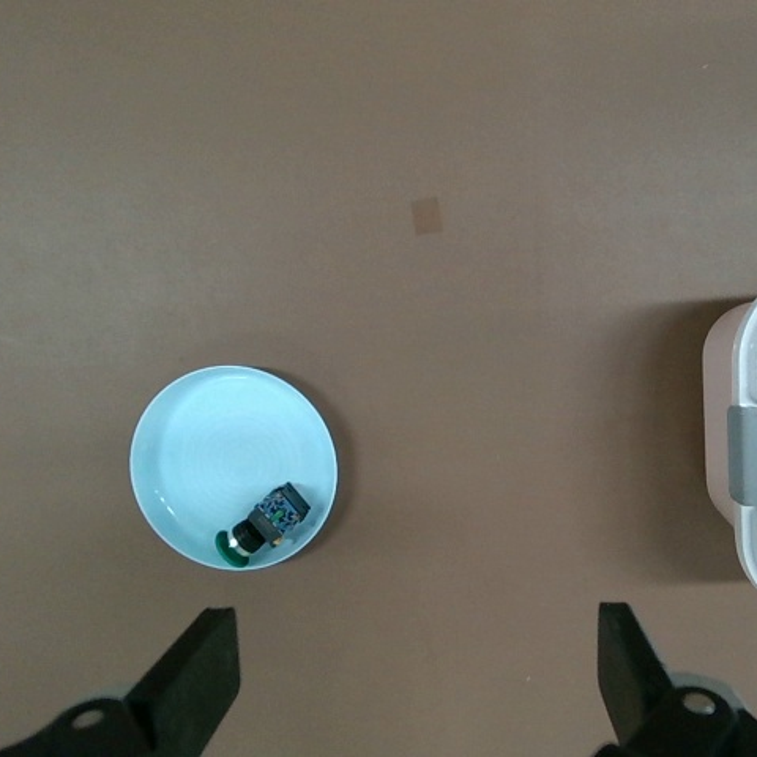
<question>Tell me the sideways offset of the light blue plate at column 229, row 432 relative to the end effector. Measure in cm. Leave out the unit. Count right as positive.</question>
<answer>-19.9</answer>
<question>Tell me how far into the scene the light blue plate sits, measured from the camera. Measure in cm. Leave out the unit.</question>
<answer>55.0</answer>
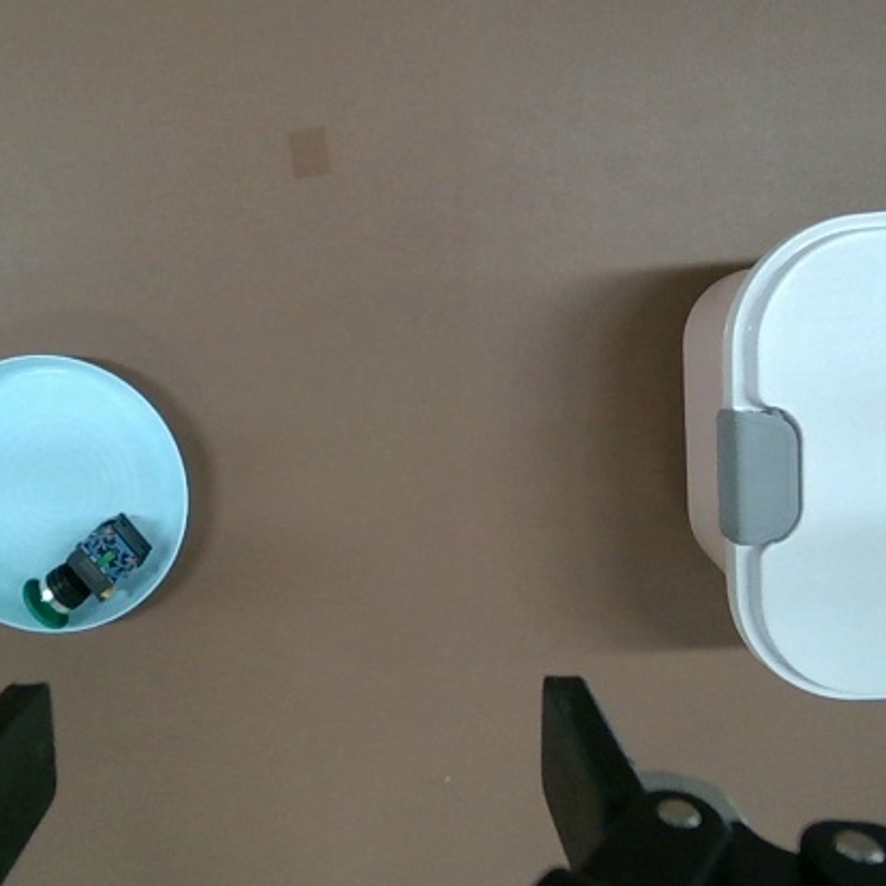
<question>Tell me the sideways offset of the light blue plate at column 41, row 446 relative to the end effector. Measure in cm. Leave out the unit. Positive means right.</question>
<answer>-19.9</answer>
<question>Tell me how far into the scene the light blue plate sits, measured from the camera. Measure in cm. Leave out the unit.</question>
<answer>55.0</answer>
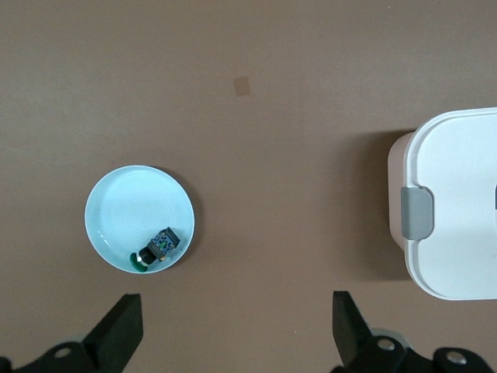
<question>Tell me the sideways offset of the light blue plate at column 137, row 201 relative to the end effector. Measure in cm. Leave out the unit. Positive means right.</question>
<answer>-19.9</answer>
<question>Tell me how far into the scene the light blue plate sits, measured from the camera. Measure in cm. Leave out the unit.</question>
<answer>55.0</answer>
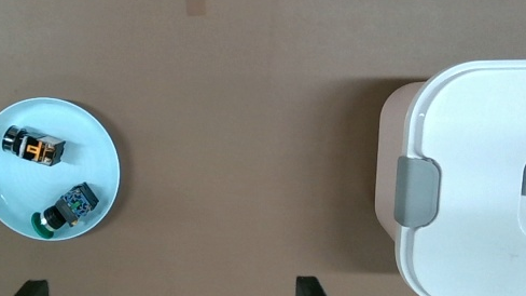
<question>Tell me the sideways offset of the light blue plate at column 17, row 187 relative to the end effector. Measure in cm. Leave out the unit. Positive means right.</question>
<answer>-23.3</answer>
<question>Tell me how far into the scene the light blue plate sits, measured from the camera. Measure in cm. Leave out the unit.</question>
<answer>54.9</answer>
